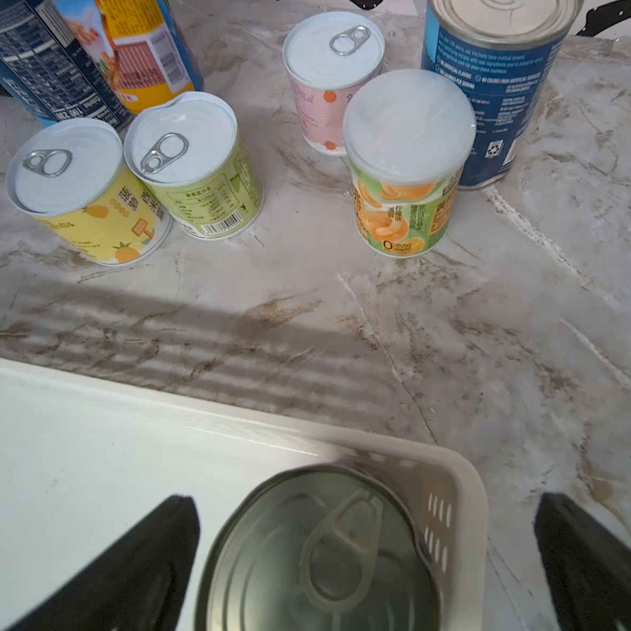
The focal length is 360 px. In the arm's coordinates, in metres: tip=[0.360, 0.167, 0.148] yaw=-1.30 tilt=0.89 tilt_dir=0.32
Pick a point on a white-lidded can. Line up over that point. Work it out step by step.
White-lidded can: at (185, 151)
Spot straight below the gripper: (375, 507)
Gap right in the image ≈ -0.127 m
Gap up in the image ≈ 0.190 m
Image right, in the arm's axes = (cos(yaw), sin(yaw)) = (cos(-1.30), sin(-1.30)) = (0.267, -0.964)
Image up, in the arm's axes = (-sin(yaw), cos(yaw)) = (0.964, 0.267)
Move = gap right * image right + gap up * image up = -0.127 * (0.267, -0.964) + 0.190 * (0.964, 0.267) = (0.149, 0.173) m
Goal = tip + move = (0.360, 0.167) + (0.149, 0.173) = (0.509, 0.340) m
Distance to move = sqrt(0.149^2 + 0.173^2) = 0.228 m
Lined up before the move (within 0.02 m)? 0.228 >= 0.02, so no
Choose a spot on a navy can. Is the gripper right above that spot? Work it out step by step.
Navy can: at (496, 30)
Spot straight below the gripper: (375, 507)
Gap right in the image ≈ 0.066 m
Gap up in the image ≈ 0.217 m
Image right, in the arm's axes = (cos(yaw), sin(yaw)) = (cos(-1.30), sin(-1.30)) = (0.267, -0.964)
Image up, in the arm's axes = (-sin(yaw), cos(yaw)) = (0.964, 0.267)
Move = gap right * image right + gap up * image up = 0.066 * (0.267, -0.964) + 0.217 * (0.964, 0.267) = (0.227, -0.006) m
Goal = tip + move = (0.360, 0.167) + (0.227, -0.006) = (0.587, 0.161) m
Distance to move = sqrt(0.227^2 + (-0.006)^2) = 0.227 m
Lined up (within 0.02 m)? 0.227 >= 0.02, so no
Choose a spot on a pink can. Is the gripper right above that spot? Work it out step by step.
Pink can: at (335, 44)
Spot straight below the gripper: (375, 507)
Gap right in the image ≈ -0.032 m
Gap up in the image ≈ 0.284 m
Image right, in the arm's axes = (cos(yaw), sin(yaw)) = (cos(-1.30), sin(-1.30)) = (0.267, -0.964)
Image up, in the arm's axes = (-sin(yaw), cos(yaw)) = (0.964, 0.267)
Move = gap right * image right + gap up * image up = -0.032 * (0.267, -0.964) + 0.284 * (0.964, 0.267) = (0.265, 0.107) m
Goal = tip + move = (0.360, 0.167) + (0.265, 0.107) = (0.625, 0.274) m
Distance to move = sqrt(0.265^2 + 0.107^2) = 0.286 m
Lined up (within 0.02 m)? 0.286 >= 0.02, so no
